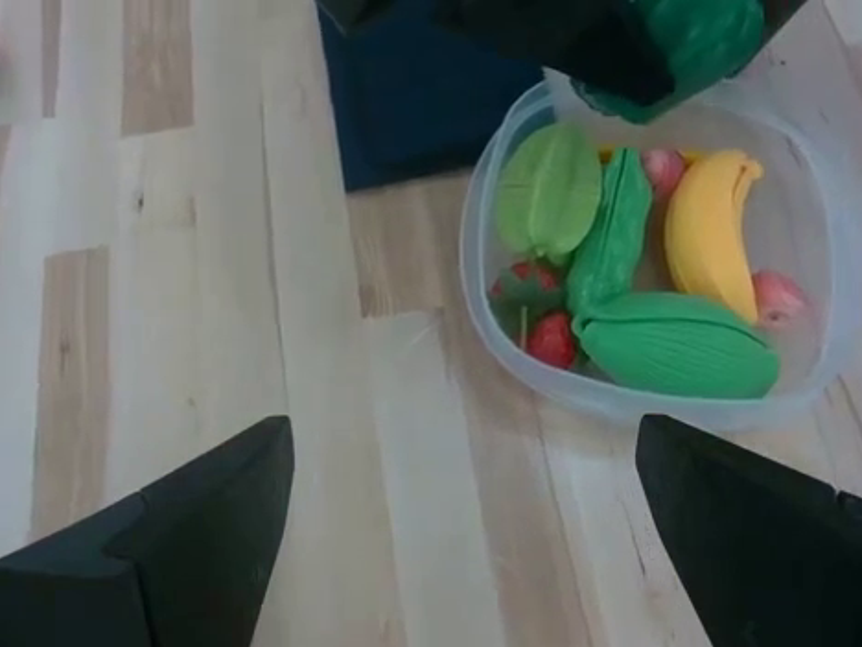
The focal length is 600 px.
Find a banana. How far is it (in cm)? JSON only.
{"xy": [706, 211], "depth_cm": 28.6}
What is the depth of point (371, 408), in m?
0.30
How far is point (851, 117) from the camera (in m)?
0.34
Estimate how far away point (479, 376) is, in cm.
30.5
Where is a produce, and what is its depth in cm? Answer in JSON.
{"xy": [669, 341], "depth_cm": 24.7}
